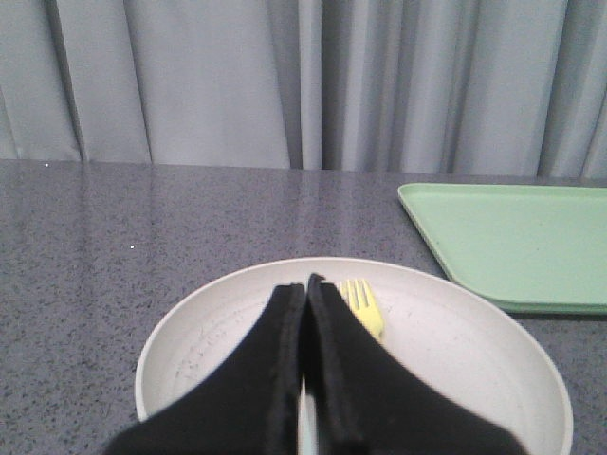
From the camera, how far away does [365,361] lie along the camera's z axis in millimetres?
80

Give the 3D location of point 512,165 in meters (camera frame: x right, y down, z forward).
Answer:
(0.301, -0.059, 0.675)

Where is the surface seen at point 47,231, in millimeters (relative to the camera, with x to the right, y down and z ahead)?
(-233, 23, 427)

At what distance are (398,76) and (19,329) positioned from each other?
542 mm

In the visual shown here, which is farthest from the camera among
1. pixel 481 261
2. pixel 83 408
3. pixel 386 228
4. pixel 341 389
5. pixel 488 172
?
pixel 488 172

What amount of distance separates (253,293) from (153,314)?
2.65 inches

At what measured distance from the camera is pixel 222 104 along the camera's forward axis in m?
0.635

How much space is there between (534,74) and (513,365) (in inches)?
19.63

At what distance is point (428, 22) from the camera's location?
607 millimetres

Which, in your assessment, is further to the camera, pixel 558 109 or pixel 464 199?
pixel 558 109

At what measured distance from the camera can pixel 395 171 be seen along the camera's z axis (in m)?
0.697

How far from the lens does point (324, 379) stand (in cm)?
7.8

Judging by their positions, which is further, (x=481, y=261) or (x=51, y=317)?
(x=481, y=261)

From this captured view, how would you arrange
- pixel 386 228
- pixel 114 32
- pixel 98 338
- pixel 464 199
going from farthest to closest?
pixel 114 32 → pixel 464 199 → pixel 386 228 → pixel 98 338

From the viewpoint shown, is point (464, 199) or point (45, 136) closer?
point (464, 199)

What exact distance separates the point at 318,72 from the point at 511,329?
0.452 meters

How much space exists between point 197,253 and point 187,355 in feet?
0.491

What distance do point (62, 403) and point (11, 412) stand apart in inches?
0.87

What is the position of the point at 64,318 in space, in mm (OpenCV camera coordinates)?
(-152, 72, 299)

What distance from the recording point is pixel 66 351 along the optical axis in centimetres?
26.8

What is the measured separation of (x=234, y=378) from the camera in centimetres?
7.4

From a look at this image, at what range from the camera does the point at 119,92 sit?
2.029 feet

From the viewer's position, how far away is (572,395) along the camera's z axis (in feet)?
0.825
